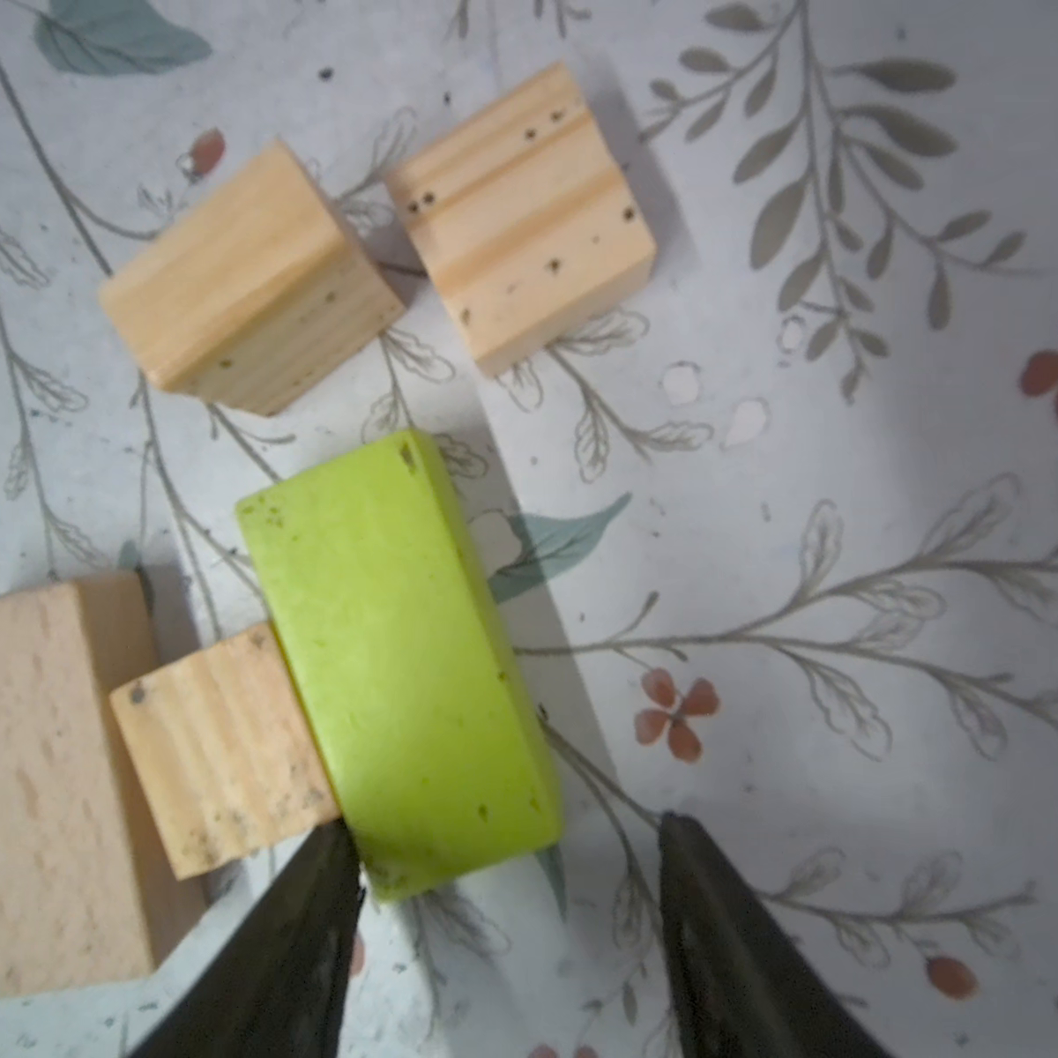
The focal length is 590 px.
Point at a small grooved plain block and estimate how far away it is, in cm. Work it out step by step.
Position in the image: (217, 750)
Edges: (186, 656), (260, 848)
Size in pixels = √((260 − 186)² + (848 − 656)²) = 206 px
Physical size ≈ 3.0 cm
Distance = focal length × physical size ÷ size in pixels = 590 × 3.0 ÷ 206 = 8.6 cm
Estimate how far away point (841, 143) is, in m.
0.093
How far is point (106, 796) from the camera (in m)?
0.092
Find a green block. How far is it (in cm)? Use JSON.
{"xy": [400, 659], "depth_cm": 8.6}
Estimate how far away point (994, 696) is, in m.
0.092
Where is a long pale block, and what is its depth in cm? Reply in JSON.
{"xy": [34, 778], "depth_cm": 9.4}
